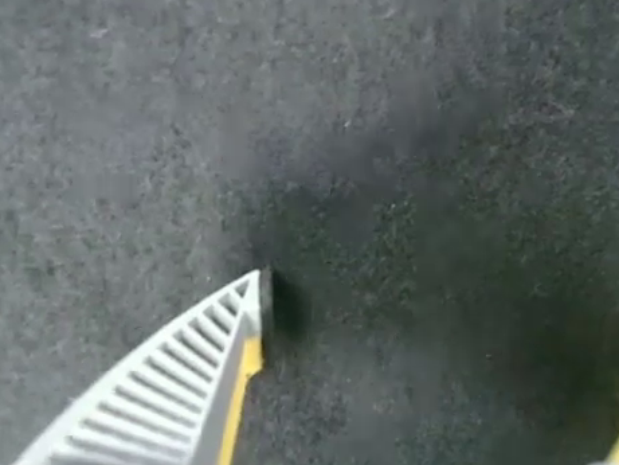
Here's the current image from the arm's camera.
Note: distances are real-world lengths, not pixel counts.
Say how far the point at (602,39) is from the point at (251,229).
Approx. 7.7 centimeters
In the actual world, the point at (279,282) is how far from the point at (110,184)?
Approx. 3.8 centimeters
what's the real distance the point at (102,319) to the point at (305,339)
Approx. 4.1 centimeters
depth from camera for the point at (251,229)
Approx. 12.1 centimeters
Give me the range from the camera to the point at (548,4).
Approx. 11.3 centimeters
